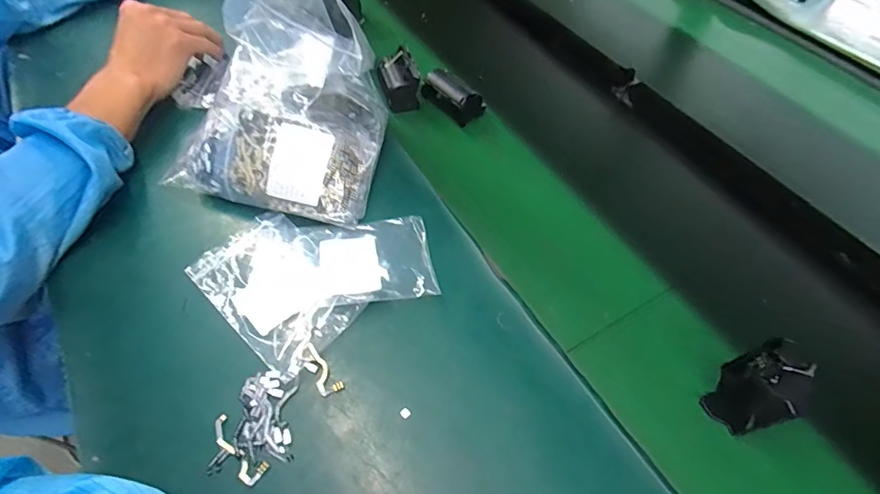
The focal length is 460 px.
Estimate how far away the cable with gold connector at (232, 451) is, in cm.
32.0
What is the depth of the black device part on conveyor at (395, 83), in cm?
54.6
